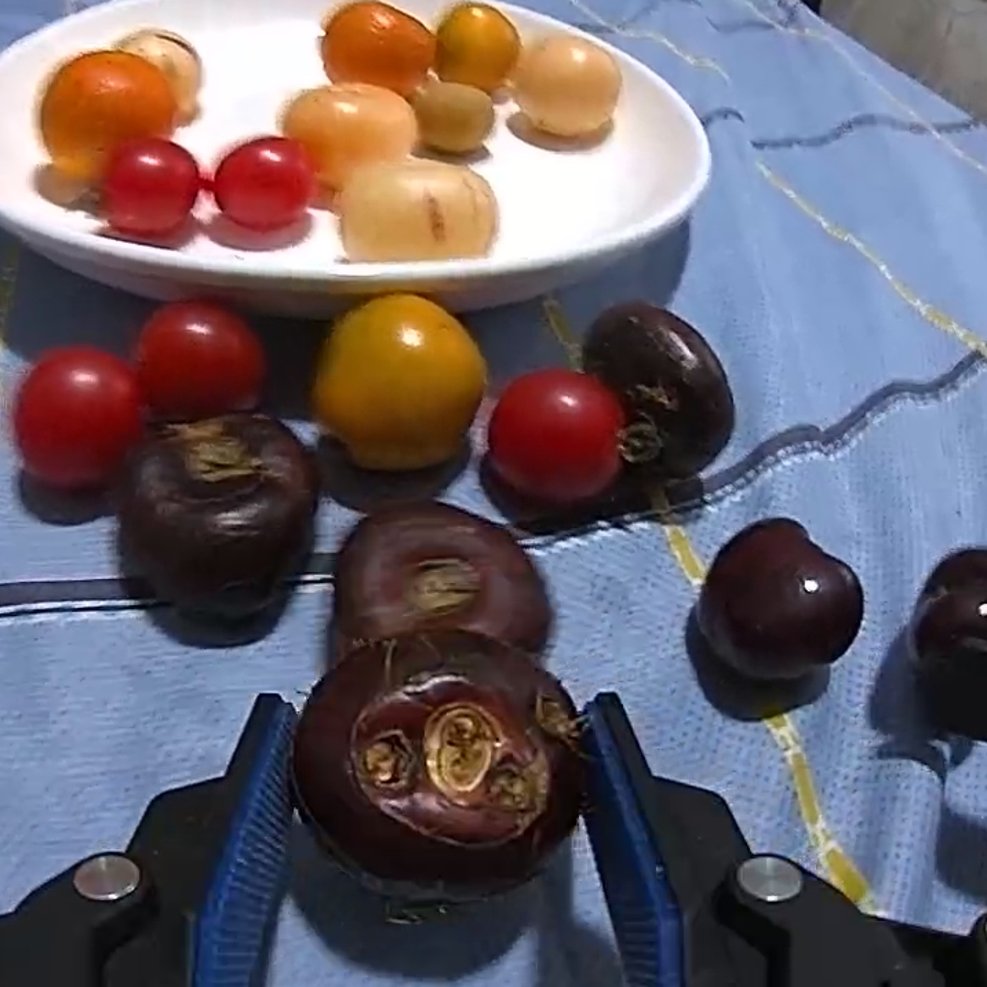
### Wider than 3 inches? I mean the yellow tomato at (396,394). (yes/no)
no

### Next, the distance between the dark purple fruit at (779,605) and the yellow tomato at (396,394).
approx. 3.4 inches

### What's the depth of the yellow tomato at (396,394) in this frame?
approx. 6.8 inches

